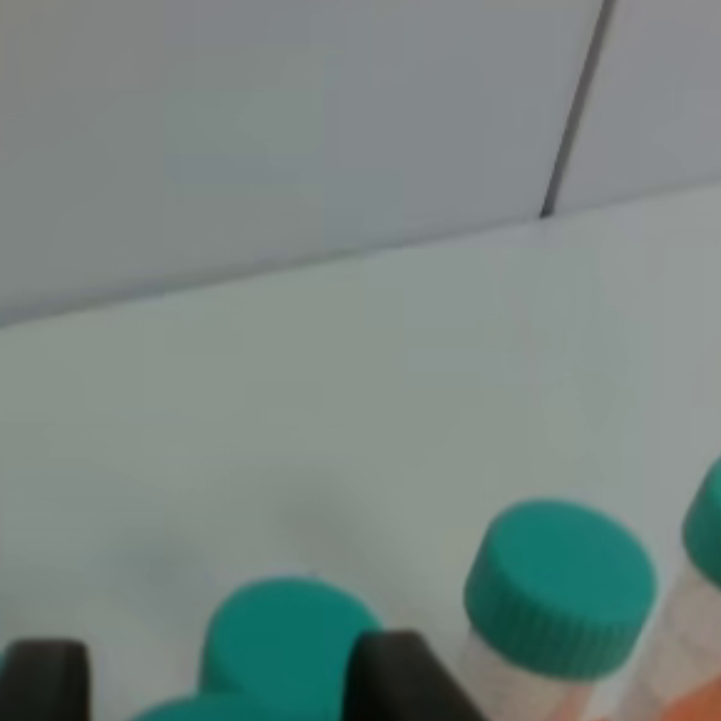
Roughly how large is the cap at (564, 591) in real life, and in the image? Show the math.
True size: about 1.8 cm
Opposite edges: (477, 551), (640, 626)
Size in pixels = sqrt((640 - 477)^2 + (626 - 551)^2) = 179 px
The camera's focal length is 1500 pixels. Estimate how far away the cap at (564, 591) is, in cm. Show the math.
Depth = focal length * true size / size in pixels = 1500 * 1.8 / 179 = 15.1 cm
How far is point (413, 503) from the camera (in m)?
0.309
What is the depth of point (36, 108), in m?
0.314
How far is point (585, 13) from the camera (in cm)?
36.5
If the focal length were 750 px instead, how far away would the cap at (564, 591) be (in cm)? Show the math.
Depth = focal length * true size / size in pixels = 750 * 1.8 / 179 = 7.5 cm
